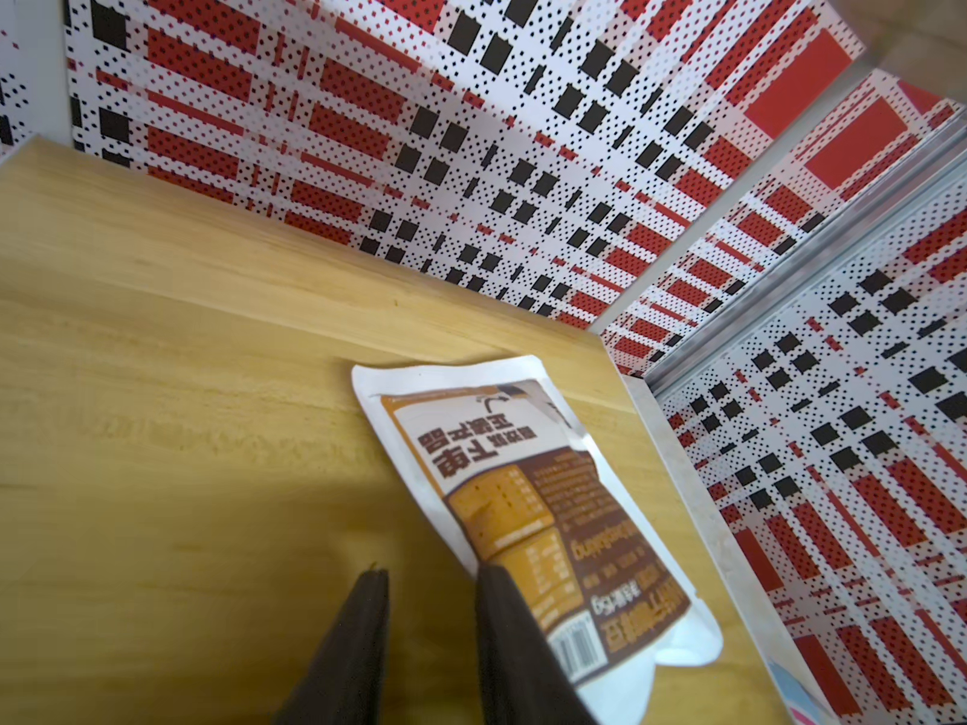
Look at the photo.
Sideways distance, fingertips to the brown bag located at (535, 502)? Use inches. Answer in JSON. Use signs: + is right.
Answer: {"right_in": 1.2}
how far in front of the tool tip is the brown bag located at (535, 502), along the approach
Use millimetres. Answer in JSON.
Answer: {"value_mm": 26}
